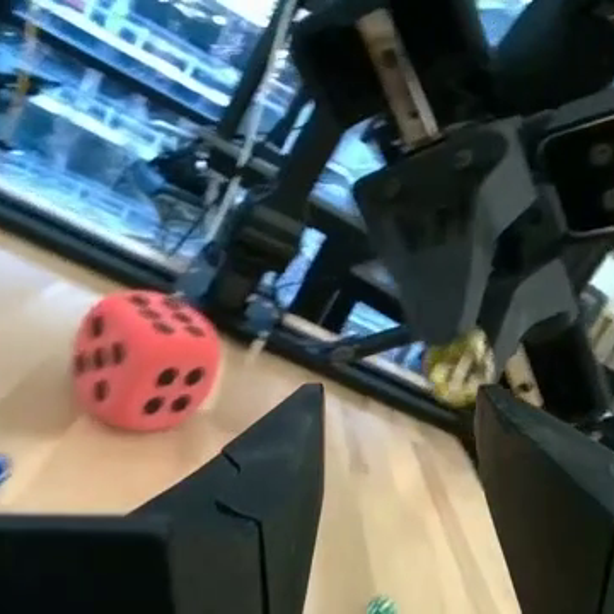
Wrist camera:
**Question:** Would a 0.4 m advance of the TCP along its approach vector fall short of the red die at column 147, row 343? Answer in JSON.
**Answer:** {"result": false}

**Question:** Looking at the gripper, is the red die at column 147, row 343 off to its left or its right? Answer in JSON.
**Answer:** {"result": "left"}

